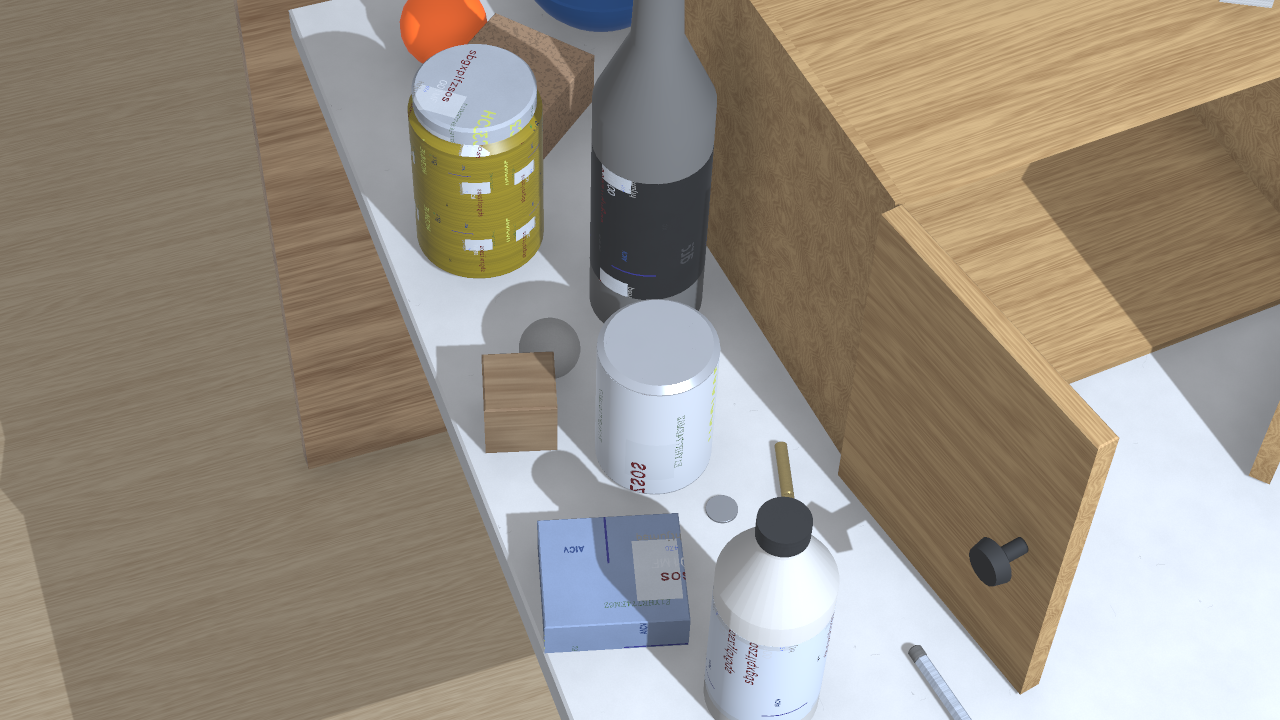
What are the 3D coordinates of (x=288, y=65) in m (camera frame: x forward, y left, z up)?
(1.971, 0.309, 0.259)

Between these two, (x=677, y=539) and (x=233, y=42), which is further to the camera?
(x=233, y=42)

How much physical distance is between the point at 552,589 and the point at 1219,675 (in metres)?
0.400

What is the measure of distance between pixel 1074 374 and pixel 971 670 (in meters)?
0.236

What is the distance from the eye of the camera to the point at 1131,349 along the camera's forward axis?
148.0cm

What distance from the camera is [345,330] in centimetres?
227.3

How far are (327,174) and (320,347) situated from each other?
0.249 m

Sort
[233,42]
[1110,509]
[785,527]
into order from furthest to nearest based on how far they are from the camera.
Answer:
[233,42]
[1110,509]
[785,527]

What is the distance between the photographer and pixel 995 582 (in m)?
1.224

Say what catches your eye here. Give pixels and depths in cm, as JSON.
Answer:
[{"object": "jar", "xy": [477, 160], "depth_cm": 141.4}, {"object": "can", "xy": [655, 395], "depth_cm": 132.1}]

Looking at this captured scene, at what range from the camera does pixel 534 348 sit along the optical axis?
143.2 cm

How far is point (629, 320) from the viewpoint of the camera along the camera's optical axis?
4.429 ft

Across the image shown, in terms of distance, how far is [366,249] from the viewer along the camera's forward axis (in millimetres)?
2191

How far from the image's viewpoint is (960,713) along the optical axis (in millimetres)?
1305

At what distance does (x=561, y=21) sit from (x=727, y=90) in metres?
0.271

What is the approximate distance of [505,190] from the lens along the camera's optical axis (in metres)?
1.443

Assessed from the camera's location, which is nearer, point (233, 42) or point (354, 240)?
point (354, 240)

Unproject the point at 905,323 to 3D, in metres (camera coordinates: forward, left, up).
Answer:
(1.251, -0.148, 0.020)
